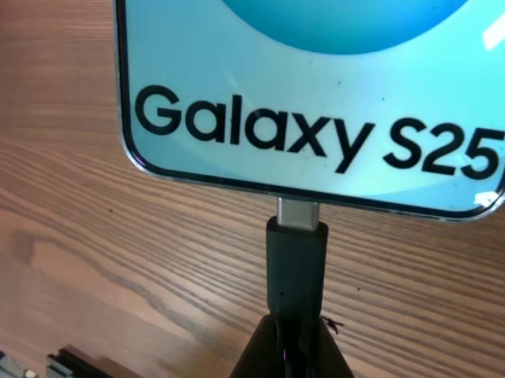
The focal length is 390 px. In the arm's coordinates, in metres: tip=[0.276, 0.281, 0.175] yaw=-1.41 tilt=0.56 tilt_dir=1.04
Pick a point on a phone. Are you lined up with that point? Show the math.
Phone: pixel (338, 88)
Where the gripper would land: (415, 222)
Error right in the image ≈ 0.019 m (measured parallel to the ground, though from here the point appears left of the landing spot)
Error up in the image ≈ 0.053 m
Image right, in the arm's axes = (cos(yaw), sin(yaw)) = (cos(-1.41), sin(-1.41)) = (0.160, -0.987)
Image up, in the arm's axes = (-sin(yaw), cos(yaw)) = (0.987, 0.160)
Move = error right × image right + error up × image up = 0.019 × (0.160, -0.987) + 0.053 × (0.987, 0.160) = (0.055, -0.010) m
Goal = tip + move = (0.276, 0.281) + (0.055, -0.010) = (0.331, 0.271) m
Length of the move = √(0.055² + (-0.010)²) = 0.056 m
Lined up (within 0.02 m)? 0.056 ≥ 0.02, so no
